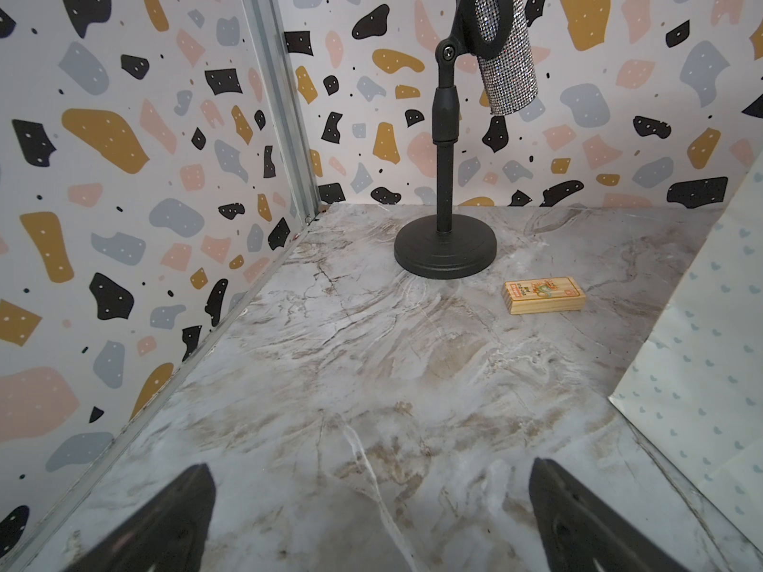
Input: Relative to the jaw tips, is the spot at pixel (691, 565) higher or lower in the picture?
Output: The spot at pixel (691, 565) is lower in the picture.
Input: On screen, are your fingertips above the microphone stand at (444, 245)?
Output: No.
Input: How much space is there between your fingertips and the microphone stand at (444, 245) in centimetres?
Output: It measures 28.1 cm.
